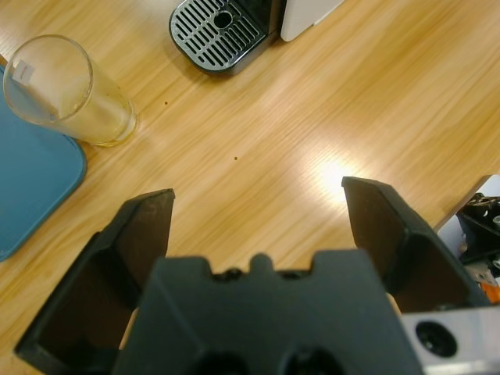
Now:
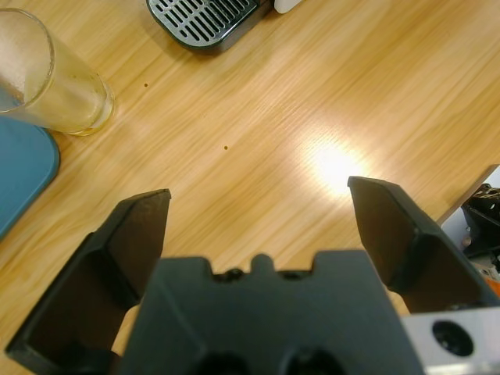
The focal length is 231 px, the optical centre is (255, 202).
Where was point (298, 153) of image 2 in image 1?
[301, 163]
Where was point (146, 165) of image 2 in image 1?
[164, 173]
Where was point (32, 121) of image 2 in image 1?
[68, 132]
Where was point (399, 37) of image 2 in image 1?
[393, 60]
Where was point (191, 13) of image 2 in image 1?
[208, 42]
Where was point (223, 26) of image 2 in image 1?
[235, 53]
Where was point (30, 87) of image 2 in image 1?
[66, 103]
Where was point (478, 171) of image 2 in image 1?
[472, 181]
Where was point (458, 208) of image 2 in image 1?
[454, 215]
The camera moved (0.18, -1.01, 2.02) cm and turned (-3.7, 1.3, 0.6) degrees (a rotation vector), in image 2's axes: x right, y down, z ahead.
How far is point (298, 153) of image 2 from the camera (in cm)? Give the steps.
Same point in image 1: (301, 163)
Lens distortion: small
Without the rotation = (301, 163) rotated by (3.7, -1.3, -0.6) degrees = (296, 147)
Parallax in y = 147 − 153 = -6 px, too small to triangulate
Depth by eye ≈ 24.2 cm
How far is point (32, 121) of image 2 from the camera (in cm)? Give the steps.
Same point in image 1: (68, 132)
Lens distortion: too large to triangulate
Depth by eye ≈ 17.0 cm
